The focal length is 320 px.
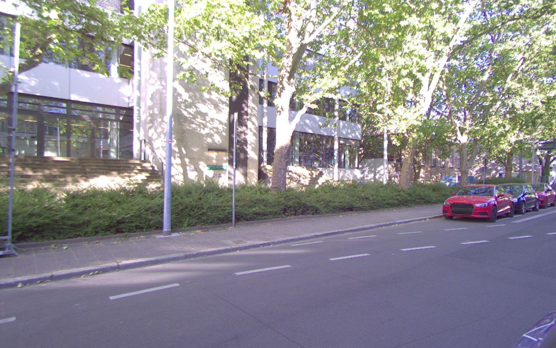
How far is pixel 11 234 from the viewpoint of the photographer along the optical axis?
19.3 feet

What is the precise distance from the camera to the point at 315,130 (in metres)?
30.2

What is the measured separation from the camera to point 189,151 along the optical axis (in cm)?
1704

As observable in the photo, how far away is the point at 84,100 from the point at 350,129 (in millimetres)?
24218

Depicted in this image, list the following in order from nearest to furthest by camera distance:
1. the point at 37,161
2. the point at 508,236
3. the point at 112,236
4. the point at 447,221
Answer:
1. the point at 112,236
2. the point at 508,236
3. the point at 447,221
4. the point at 37,161

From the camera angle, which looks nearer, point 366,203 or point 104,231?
point 104,231

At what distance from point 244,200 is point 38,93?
1406 centimetres

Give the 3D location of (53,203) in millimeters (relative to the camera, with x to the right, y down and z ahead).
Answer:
(-5006, 636, 7077)

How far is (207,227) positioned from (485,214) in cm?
1019

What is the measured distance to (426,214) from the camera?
1342 centimetres

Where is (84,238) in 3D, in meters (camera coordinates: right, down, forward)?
(-4.25, 1.36, 6.97)

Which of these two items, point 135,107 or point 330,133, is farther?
point 330,133

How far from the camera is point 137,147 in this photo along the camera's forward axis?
640 inches

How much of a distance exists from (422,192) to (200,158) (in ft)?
39.8

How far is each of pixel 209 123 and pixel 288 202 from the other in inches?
350

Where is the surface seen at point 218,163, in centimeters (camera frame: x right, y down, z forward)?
(-342, -56, 1811)

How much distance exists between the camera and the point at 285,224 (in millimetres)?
9870

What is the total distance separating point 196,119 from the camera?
1727cm

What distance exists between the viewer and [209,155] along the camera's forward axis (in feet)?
58.4

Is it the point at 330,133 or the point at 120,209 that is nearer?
the point at 120,209

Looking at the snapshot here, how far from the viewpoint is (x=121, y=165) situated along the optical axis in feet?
49.1

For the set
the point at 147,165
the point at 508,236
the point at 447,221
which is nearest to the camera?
the point at 508,236

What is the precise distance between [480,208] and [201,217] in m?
10.2
